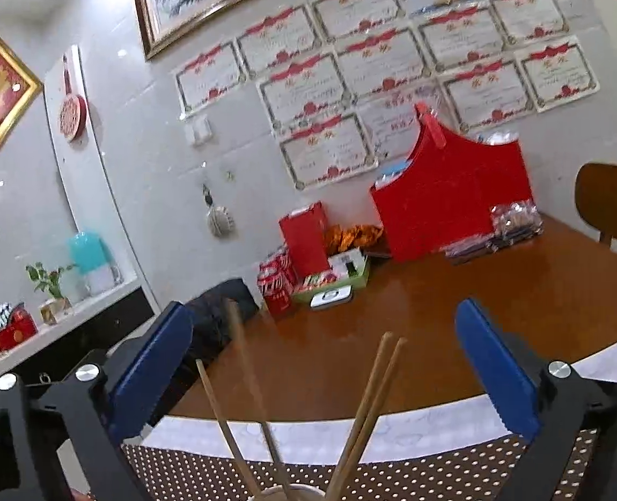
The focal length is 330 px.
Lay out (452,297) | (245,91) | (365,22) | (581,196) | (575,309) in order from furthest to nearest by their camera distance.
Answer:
(245,91) > (365,22) > (581,196) > (452,297) > (575,309)

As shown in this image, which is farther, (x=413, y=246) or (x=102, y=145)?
(x=102, y=145)

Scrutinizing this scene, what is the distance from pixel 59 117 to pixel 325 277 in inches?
57.24

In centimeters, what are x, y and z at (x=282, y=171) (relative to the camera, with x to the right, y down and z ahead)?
(-8.6, -25.7, 106.0)

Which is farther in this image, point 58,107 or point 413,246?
point 58,107

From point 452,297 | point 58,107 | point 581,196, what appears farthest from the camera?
point 58,107

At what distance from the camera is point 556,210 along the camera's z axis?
854mm

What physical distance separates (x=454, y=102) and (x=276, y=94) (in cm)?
56.5

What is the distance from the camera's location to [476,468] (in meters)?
0.236

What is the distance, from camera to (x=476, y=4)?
2.350ft

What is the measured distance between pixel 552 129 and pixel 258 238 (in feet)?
3.492

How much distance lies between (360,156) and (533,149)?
0.562 m

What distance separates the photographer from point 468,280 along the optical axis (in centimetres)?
60.7

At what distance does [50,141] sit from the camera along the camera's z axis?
1.285 meters

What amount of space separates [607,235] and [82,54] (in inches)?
86.26

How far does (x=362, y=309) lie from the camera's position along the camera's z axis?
0.688 m

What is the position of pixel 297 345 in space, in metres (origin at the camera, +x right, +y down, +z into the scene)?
(-0.023, 0.189, 0.642)

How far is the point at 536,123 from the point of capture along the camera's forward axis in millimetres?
792

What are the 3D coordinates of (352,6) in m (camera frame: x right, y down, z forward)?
(0.131, -0.756, 0.825)

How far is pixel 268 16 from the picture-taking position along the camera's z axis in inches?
35.39

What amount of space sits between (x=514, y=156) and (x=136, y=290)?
1493 millimetres

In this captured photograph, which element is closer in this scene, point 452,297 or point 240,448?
point 240,448

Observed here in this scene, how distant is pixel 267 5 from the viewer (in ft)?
2.900
